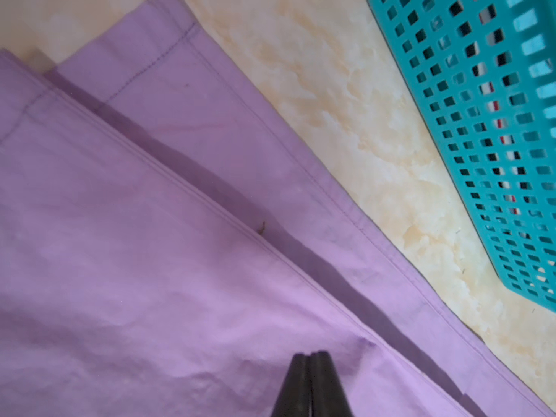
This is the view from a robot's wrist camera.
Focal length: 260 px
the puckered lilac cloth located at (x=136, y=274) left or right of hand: Left.
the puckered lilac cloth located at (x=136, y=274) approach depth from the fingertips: 3.5 cm.
